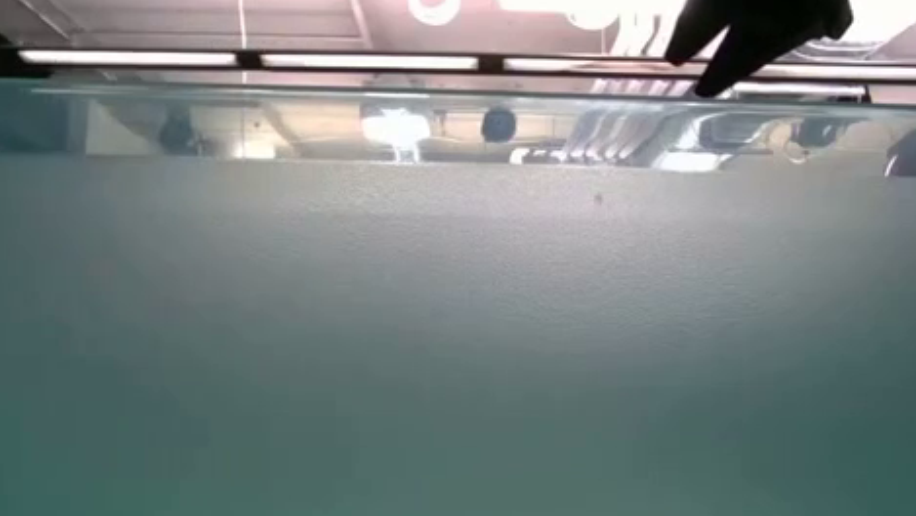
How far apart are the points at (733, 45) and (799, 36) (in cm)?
3.7
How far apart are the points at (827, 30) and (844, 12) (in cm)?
1.3
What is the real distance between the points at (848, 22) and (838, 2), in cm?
2.7
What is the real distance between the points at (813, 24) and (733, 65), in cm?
4.8
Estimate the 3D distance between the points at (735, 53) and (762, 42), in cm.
1.6
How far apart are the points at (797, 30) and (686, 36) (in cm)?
8.2
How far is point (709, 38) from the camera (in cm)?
34.8
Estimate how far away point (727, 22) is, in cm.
34.2
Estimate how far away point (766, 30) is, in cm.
38.9
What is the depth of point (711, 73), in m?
0.402
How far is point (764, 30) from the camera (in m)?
0.390
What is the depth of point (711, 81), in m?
0.402
